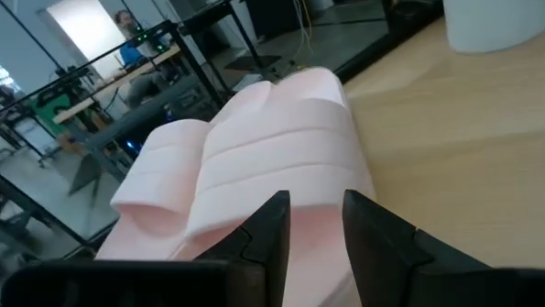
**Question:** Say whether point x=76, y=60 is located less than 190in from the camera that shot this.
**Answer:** Yes

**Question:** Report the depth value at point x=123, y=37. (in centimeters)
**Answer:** 333.5cm

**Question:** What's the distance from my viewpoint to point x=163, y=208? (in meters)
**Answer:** 0.209m

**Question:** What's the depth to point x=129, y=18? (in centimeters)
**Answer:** 333.3cm

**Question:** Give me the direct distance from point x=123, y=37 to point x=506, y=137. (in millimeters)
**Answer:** 3840mm

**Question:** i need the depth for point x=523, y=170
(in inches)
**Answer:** 7.5in

